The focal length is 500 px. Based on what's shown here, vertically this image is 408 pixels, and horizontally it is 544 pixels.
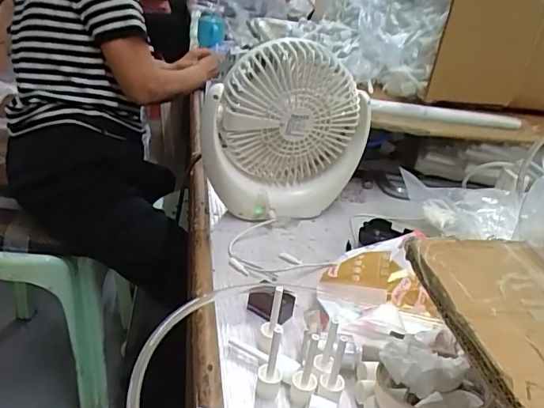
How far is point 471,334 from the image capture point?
0.882 feet

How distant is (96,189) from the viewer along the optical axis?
912 mm

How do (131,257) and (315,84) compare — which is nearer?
(315,84)

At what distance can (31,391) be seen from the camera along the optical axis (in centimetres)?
123.6

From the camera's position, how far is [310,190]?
63.3cm

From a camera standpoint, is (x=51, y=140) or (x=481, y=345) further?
(x=51, y=140)

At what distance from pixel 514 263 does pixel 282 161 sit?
330 mm

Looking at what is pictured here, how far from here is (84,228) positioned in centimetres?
91.7

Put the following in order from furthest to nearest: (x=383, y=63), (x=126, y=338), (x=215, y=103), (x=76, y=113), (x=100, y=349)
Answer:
(x=126, y=338) → (x=100, y=349) → (x=76, y=113) → (x=383, y=63) → (x=215, y=103)

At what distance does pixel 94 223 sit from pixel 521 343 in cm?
78.8

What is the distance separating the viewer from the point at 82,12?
2.778ft

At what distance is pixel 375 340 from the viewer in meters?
0.424

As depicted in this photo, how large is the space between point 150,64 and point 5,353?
906mm

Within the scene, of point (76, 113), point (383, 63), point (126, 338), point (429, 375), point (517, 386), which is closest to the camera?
point (517, 386)

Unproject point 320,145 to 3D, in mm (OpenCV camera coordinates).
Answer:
(59, -71, 608)

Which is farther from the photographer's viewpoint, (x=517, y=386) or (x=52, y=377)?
(x=52, y=377)

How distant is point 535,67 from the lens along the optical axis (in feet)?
2.606

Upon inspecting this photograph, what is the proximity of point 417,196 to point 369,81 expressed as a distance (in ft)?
0.725

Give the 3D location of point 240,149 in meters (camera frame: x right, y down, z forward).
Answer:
(-0.037, -0.066, 0.599)

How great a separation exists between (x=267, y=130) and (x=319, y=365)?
275 mm

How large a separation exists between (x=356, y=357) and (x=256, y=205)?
0.254 m

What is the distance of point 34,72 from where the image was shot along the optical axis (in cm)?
91.3

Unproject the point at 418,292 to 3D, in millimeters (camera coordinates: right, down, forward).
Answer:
(142, 86, 484)
